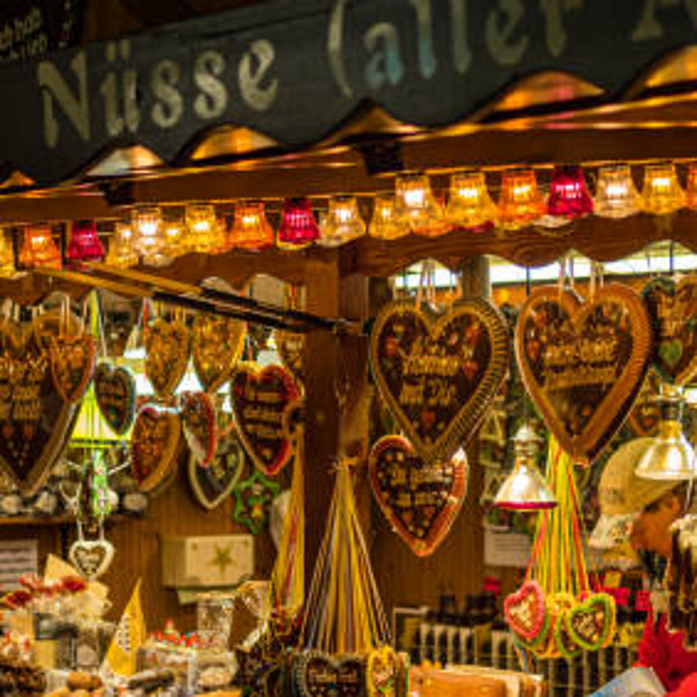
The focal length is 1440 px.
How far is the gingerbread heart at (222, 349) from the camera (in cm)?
445.7
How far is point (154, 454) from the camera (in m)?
5.18
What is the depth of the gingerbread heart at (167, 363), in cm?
453.1
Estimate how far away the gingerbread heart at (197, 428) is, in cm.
510.9
